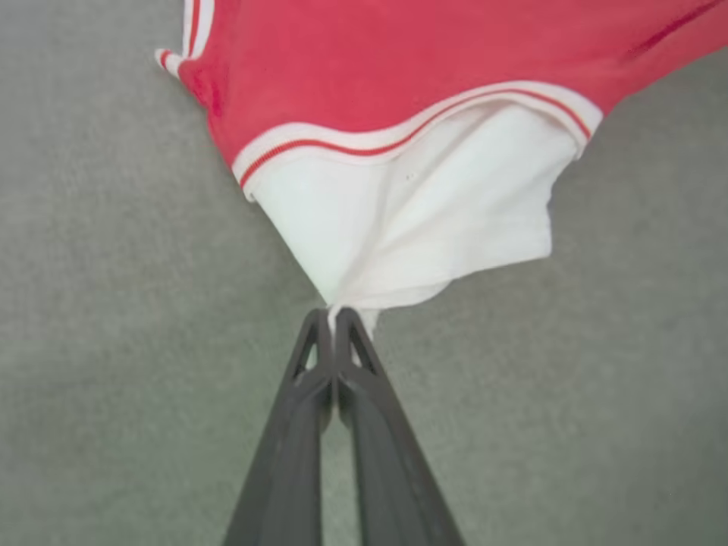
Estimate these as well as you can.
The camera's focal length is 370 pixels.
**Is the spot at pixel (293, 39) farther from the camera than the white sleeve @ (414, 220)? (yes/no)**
Yes.

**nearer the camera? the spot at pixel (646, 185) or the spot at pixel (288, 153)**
The spot at pixel (288, 153).

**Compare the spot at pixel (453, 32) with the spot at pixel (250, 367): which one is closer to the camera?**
The spot at pixel (250, 367).

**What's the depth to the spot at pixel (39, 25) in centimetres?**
21.9 cm.

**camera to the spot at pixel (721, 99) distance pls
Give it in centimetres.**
23.1 cm.

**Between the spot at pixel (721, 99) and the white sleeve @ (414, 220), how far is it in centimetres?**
22.8 cm.

